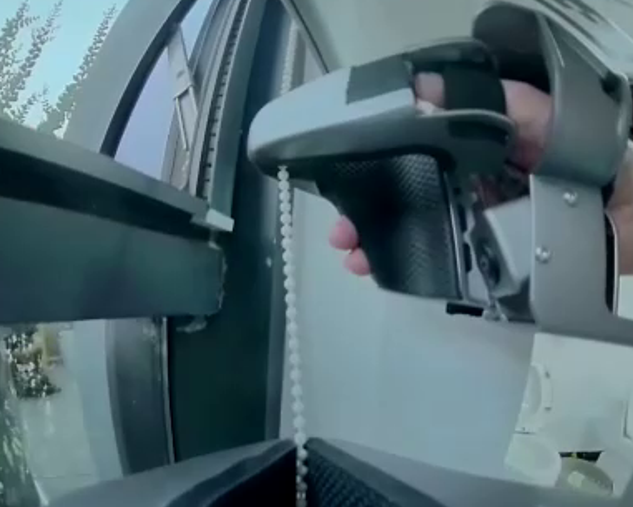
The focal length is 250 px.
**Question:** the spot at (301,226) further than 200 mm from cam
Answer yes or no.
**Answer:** Yes

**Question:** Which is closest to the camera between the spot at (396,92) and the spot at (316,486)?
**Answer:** The spot at (316,486)

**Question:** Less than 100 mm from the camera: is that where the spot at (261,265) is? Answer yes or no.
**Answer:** No

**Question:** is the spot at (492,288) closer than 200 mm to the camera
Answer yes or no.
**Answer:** Yes

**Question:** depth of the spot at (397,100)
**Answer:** 102 mm

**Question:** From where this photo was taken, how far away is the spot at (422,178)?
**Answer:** 132 mm

